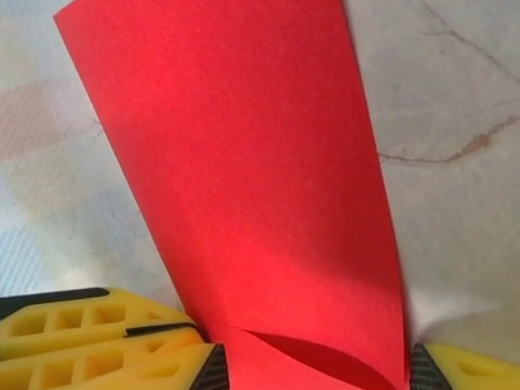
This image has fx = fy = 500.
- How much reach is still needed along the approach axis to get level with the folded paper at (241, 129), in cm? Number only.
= 3.0
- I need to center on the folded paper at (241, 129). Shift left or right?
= left
